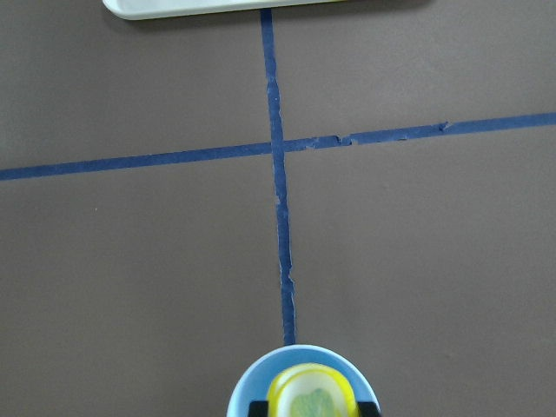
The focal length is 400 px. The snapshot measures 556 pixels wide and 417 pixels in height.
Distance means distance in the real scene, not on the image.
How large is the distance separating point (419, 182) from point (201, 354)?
0.676 ft

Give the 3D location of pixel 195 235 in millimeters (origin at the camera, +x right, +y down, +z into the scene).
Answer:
(-66, 22, 313)

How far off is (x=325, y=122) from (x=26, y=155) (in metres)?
0.26

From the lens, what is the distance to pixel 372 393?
0.20 meters

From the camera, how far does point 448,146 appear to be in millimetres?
309

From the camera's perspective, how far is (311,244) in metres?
0.30

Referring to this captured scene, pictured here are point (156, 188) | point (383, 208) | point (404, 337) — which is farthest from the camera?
point (156, 188)

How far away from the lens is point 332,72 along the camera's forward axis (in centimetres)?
33.3

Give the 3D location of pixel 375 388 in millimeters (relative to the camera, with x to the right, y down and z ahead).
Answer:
(67, 125, 276)

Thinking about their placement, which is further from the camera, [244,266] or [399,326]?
[244,266]

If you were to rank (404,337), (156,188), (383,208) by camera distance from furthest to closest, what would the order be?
(156,188) → (383,208) → (404,337)

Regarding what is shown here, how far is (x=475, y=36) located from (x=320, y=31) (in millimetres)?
127

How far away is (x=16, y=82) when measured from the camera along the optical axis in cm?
36.1

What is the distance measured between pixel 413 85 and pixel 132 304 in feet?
0.92

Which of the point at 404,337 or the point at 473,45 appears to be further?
the point at 473,45

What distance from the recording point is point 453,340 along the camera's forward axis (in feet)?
0.91

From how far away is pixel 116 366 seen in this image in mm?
297

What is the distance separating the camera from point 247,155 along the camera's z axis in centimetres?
32.4

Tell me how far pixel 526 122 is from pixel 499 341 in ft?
0.54

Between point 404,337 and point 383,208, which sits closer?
point 404,337

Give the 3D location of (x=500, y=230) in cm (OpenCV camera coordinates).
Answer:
(16.1, 1.7, 29.1)

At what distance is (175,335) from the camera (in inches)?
11.72

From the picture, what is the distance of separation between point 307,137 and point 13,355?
0.28m
